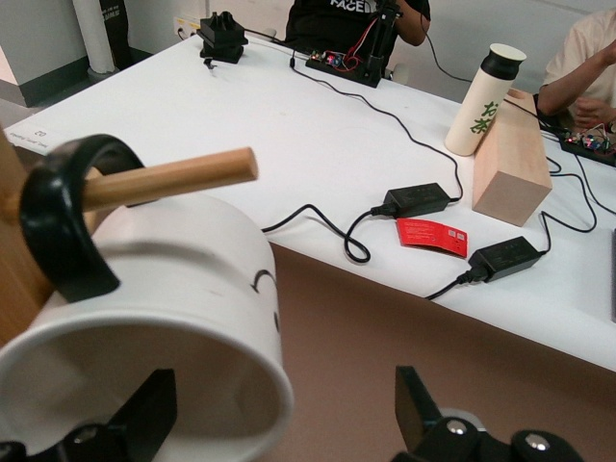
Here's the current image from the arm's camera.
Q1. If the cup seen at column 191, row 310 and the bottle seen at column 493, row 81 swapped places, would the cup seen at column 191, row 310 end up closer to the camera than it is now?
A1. no

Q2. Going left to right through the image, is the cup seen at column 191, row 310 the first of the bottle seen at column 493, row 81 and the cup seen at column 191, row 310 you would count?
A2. yes

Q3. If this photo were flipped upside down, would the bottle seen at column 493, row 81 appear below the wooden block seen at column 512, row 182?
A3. yes

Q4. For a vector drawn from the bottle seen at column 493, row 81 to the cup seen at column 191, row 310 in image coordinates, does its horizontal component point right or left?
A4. left

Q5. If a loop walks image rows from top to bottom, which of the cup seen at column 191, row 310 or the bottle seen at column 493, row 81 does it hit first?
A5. the bottle

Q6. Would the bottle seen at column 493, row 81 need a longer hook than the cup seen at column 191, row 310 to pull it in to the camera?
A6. yes

